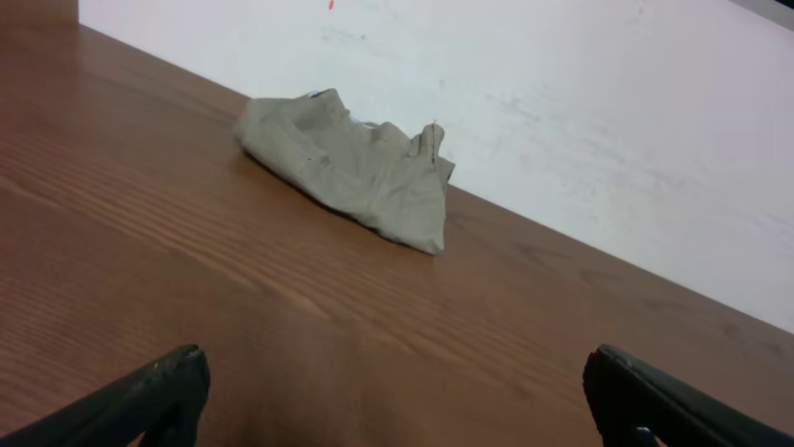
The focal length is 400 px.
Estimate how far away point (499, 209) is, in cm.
62.7
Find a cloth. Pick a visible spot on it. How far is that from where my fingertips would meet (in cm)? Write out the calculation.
Where the fingertips would meet: pixel (395, 367), depth ~ 9.5 cm
Cloth: pixel (374, 173), depth ~ 45.0 cm
Forward = object depth - fingertip depth = 45.0 - 9.5 = 35.5 cm
Right of the fingertips ~ -2.8 cm
Down from the fingertips ~ -9.1 cm
Total distance = sqrt(forward**2 + right**2 + down**2) = sqrt(35.5**2 + (-2.8)**2 + (-9.1)**2) = 36.8 cm
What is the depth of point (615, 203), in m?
0.608
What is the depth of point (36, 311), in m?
0.243
